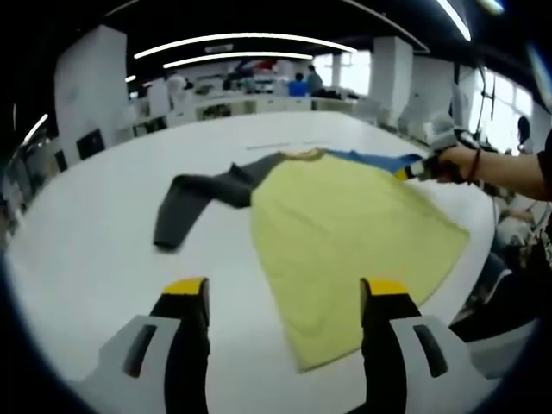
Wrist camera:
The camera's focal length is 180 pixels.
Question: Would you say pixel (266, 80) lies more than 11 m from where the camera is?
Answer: No

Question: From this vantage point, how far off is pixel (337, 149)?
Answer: Depth: 0.519 m.

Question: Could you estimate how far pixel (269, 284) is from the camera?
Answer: It's 0.187 m away.

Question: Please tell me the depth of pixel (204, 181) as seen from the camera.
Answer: About 0.323 m from the camera.

